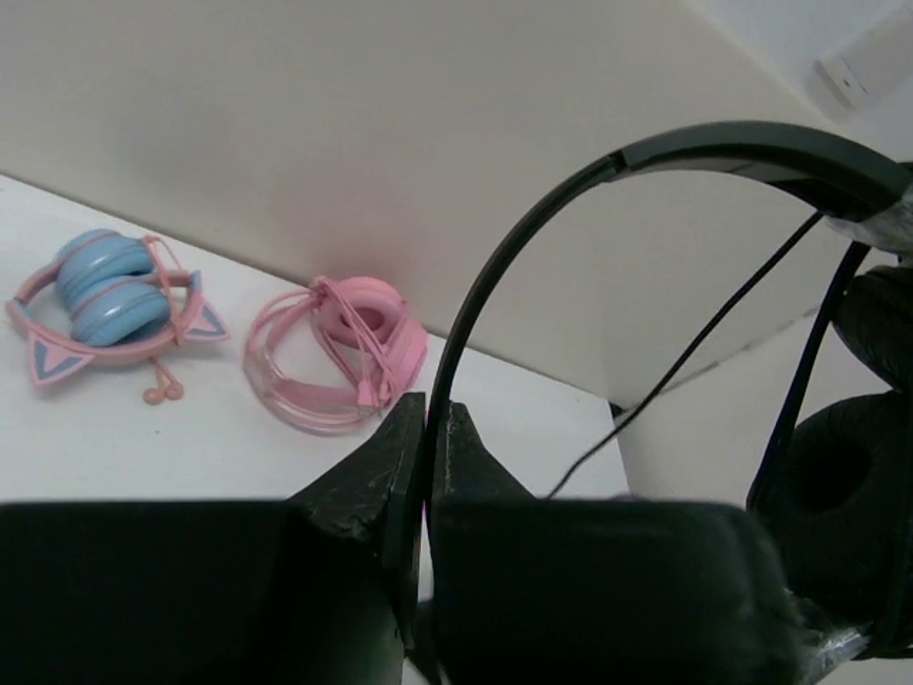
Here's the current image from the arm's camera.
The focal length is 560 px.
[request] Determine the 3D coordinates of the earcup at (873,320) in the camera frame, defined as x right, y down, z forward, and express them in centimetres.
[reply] (10.5, -0.7, 13.9)
